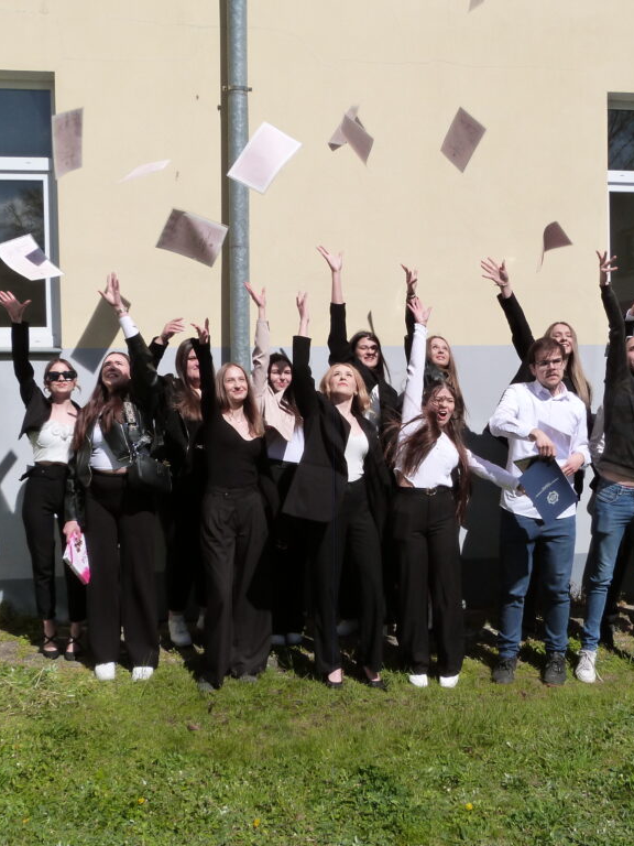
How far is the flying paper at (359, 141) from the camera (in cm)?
630.0
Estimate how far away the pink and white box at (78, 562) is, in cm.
580.0
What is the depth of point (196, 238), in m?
5.117
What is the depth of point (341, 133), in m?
6.125
